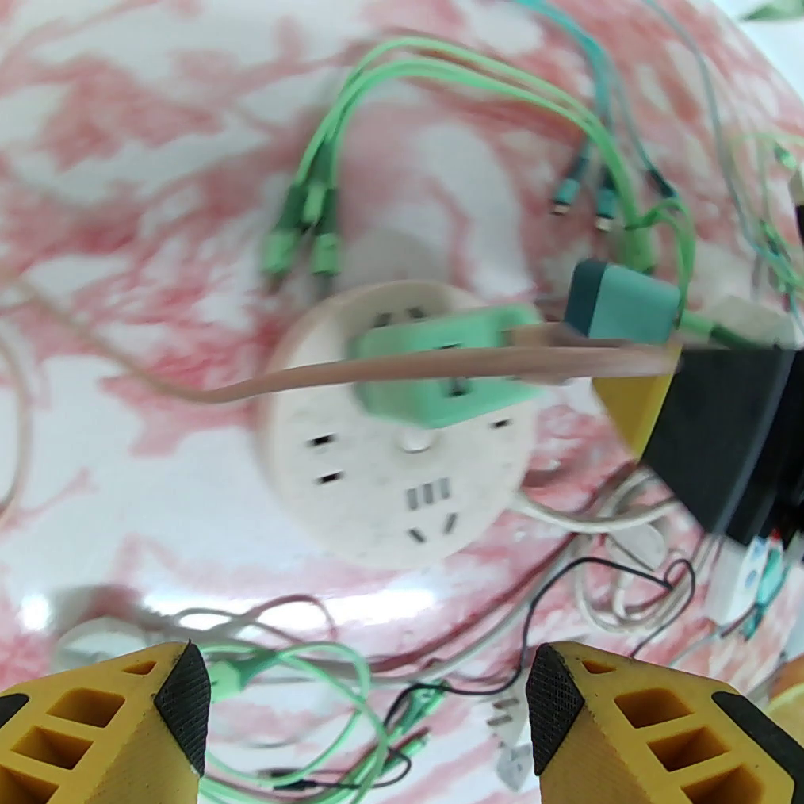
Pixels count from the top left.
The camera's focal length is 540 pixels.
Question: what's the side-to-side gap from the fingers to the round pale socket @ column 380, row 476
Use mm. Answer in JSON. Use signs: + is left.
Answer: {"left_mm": -14}

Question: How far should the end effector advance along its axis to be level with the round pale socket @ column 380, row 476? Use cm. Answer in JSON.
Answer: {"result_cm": 8.5}

